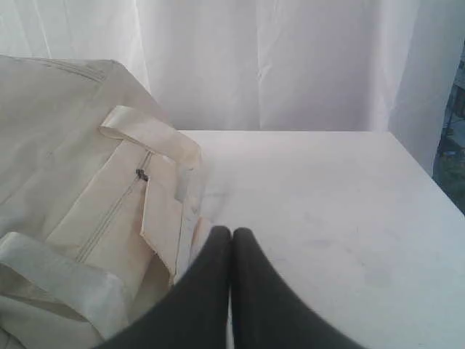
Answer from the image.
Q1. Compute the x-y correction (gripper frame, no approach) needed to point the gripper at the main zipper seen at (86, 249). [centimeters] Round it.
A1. The gripper should go 12 cm to the left and 11 cm down.

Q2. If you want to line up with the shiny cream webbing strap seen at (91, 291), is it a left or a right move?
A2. I'm going with left.

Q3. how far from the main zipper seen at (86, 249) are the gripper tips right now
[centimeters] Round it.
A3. 23 cm away.

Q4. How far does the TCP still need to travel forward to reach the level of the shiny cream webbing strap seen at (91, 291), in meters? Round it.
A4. Looks like 0.12 m.

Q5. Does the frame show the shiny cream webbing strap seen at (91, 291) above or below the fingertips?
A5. In the frame, the shiny cream webbing strap seen at (91, 291) is below the fingertips.

